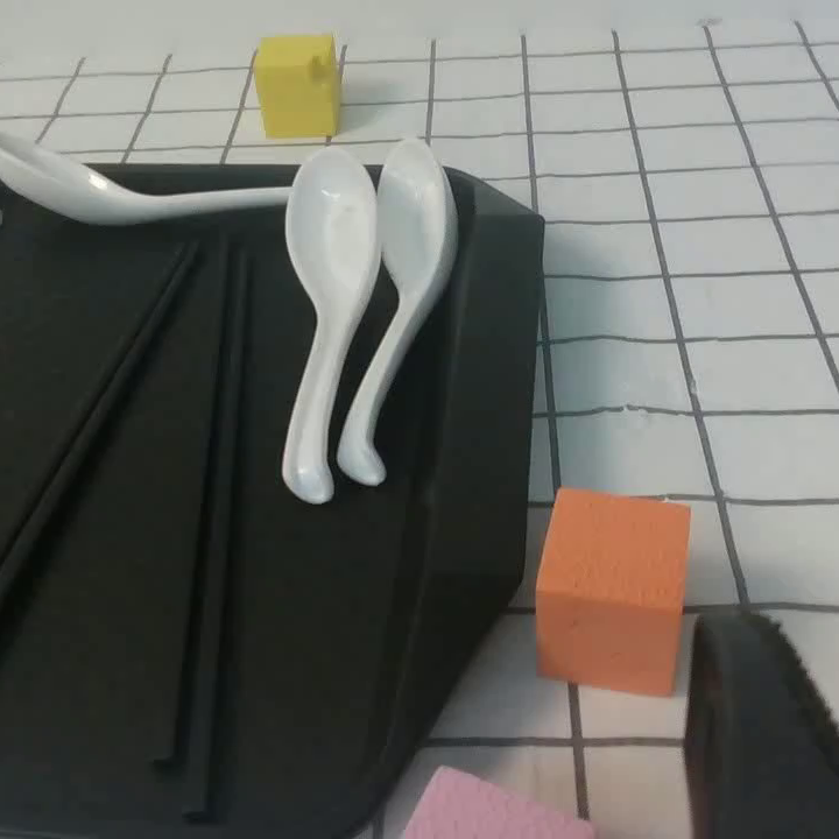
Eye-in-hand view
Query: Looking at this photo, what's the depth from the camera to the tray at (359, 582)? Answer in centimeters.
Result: 31 cm.
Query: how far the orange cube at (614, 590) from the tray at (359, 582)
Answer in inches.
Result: About 3 in.
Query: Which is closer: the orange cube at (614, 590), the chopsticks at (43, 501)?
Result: The orange cube is closest.
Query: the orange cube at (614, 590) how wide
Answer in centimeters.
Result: Around 4 cm, I'd say.
